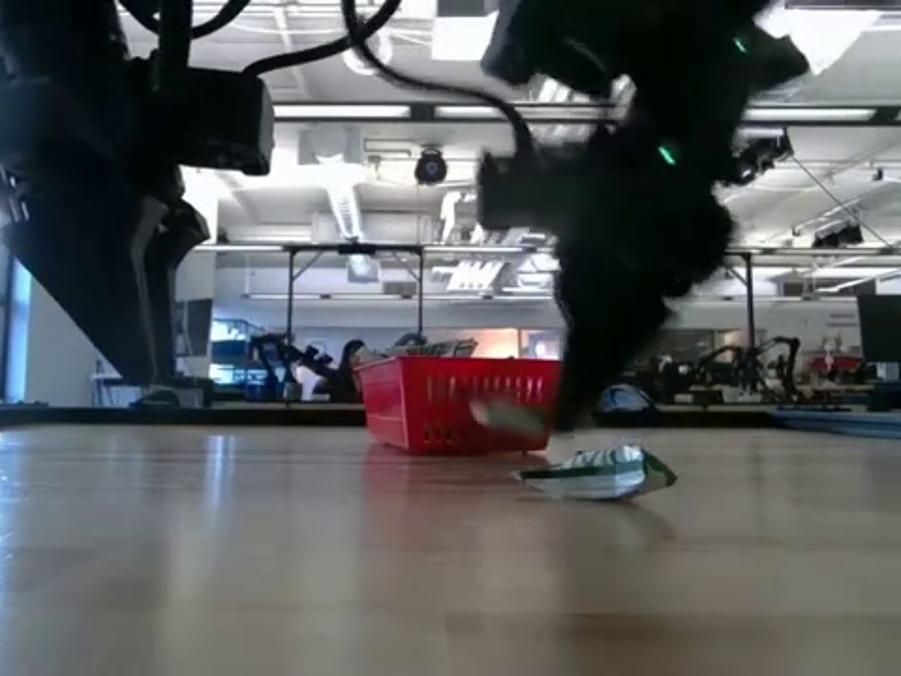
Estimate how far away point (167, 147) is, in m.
0.282
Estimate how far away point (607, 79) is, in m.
0.285
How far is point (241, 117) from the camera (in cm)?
26.0
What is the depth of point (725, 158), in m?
0.275
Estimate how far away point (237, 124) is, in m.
0.259
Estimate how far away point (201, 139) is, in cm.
27.0
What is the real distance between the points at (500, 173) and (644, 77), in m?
0.088
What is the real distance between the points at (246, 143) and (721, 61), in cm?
21.7
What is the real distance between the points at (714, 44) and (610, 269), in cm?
11.4
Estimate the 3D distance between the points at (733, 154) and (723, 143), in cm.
1.0
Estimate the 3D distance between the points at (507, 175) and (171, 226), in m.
0.201
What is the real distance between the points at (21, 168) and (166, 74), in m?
0.070
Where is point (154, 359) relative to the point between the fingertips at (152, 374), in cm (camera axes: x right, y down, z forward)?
-0.5, -0.6, 1.6
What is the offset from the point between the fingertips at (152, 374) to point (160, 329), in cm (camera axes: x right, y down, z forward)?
-0.3, -2.0, 1.8
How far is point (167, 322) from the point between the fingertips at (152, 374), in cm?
3.0
